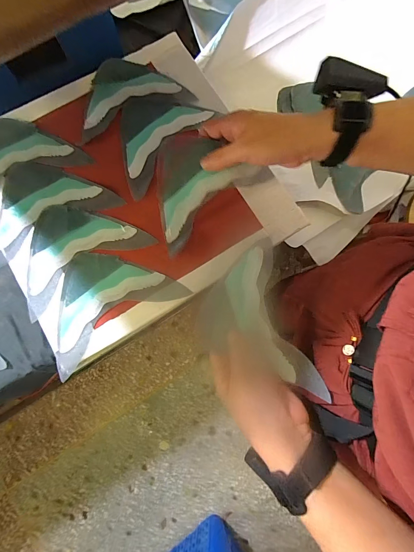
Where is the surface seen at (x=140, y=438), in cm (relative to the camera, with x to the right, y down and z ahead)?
(-25.6, 62.9, 109.6)

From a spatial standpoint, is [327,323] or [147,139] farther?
[147,139]

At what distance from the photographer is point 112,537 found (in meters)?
1.03

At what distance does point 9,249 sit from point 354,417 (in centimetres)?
46.1

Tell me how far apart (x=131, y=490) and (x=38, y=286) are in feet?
3.42

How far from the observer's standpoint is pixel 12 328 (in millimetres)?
479

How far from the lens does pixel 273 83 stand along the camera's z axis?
561 mm

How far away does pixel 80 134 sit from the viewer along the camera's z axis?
413 mm

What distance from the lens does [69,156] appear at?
412 millimetres

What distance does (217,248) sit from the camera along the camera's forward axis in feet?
1.29

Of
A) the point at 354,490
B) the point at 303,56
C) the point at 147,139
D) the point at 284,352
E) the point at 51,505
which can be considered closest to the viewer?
the point at 354,490

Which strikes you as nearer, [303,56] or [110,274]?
[110,274]

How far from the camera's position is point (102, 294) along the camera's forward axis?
14.70 inches

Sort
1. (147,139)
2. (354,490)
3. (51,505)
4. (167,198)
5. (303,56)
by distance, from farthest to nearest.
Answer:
(51,505) > (303,56) > (147,139) > (167,198) > (354,490)

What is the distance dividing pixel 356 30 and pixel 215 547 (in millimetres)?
1424

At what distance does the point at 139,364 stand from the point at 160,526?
0.57 m

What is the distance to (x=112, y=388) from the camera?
1125mm

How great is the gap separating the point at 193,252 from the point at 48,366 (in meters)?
0.32

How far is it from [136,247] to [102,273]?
5.7 cm

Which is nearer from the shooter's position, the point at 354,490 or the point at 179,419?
the point at 354,490

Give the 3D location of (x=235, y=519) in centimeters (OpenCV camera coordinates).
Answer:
(10.6, 90.4, 104.9)

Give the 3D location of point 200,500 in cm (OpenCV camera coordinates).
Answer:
(-2.3, 83.7, 105.7)

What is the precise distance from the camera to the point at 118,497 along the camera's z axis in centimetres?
105.5
